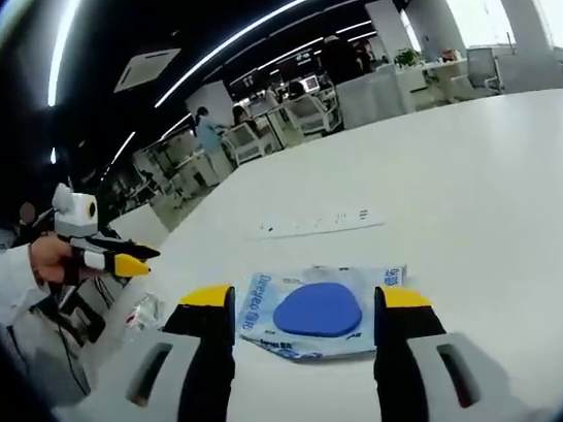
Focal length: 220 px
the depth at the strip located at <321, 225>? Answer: 15.7 in.
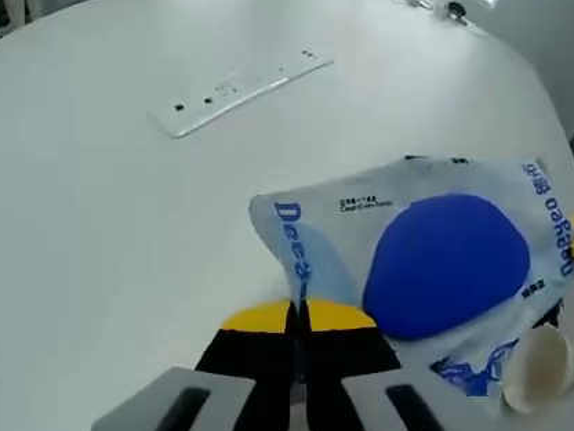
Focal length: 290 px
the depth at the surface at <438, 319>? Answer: 5.6 in.
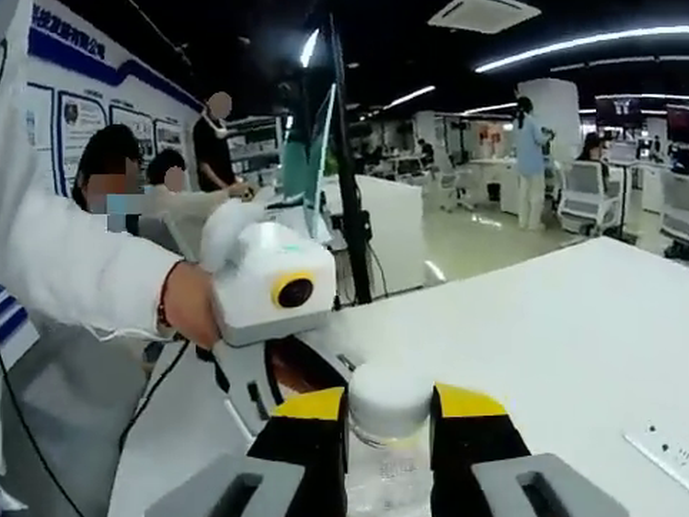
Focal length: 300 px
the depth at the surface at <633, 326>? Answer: 12.3 in.
